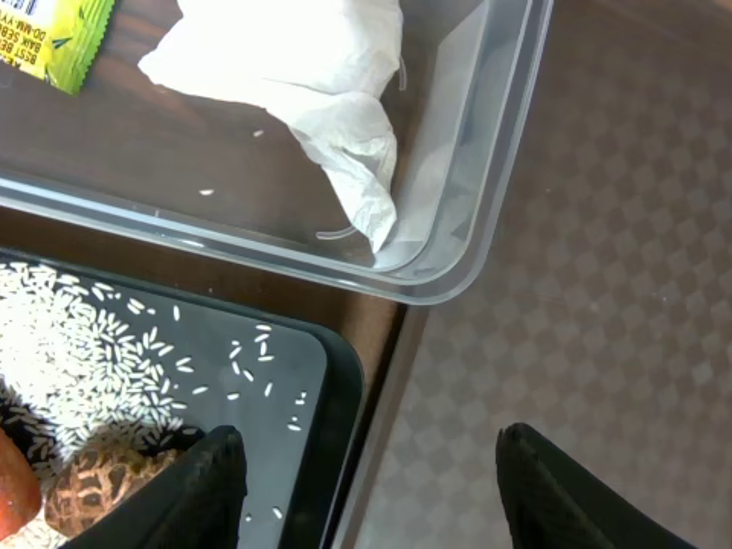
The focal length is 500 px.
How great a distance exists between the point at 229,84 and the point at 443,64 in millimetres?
93

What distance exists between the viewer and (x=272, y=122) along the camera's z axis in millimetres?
222

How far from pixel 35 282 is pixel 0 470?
0.073m

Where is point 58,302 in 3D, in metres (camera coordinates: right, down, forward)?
(-0.128, 0.012, 0.206)

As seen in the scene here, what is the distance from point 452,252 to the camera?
0.489ft

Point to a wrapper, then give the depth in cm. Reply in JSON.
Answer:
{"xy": [34, 31], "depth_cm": 18.7}

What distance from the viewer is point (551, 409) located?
25.1cm

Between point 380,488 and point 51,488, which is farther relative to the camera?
point 380,488

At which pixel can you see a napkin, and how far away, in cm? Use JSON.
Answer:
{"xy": [308, 77], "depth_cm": 20.5}

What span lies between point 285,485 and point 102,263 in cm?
12.8

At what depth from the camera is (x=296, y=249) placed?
224mm

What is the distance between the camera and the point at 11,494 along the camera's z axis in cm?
18.6

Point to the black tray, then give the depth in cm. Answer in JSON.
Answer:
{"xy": [324, 398], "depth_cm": 23.0}

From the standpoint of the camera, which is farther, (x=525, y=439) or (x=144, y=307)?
(x=144, y=307)

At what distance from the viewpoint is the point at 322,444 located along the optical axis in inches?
9.03

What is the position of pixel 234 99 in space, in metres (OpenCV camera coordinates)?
(-0.055, -0.073, 0.208)

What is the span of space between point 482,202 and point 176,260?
0.138 m

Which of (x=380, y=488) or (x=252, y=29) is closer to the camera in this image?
(x=252, y=29)

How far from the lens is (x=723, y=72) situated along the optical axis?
0.263 metres

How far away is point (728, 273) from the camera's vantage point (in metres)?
0.268

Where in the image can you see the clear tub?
(493, 182)
